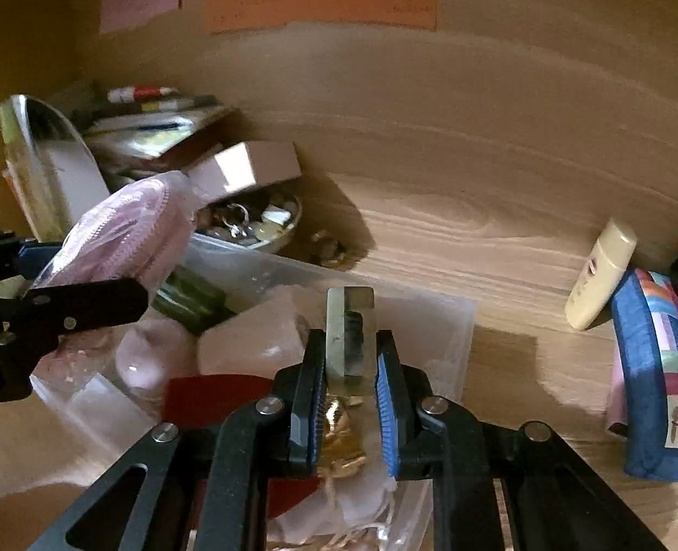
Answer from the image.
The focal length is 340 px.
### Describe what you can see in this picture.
My black gripper is holding a small pale block with a dark face above a clear plastic bin of assorted items, with another gripper holding a pink item in plastic wrap on the left, and a cream bottle and a blue fabric item on the right.

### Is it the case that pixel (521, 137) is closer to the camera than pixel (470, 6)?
No

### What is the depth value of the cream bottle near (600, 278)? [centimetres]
Its depth is about 21 centimetres.

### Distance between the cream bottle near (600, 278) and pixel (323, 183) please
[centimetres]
Around 25 centimetres, point to point.

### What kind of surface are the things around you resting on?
A light wood-grain surface

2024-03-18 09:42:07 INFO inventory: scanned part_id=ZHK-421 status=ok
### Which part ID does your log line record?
The recorded part ID is ZHK-421.

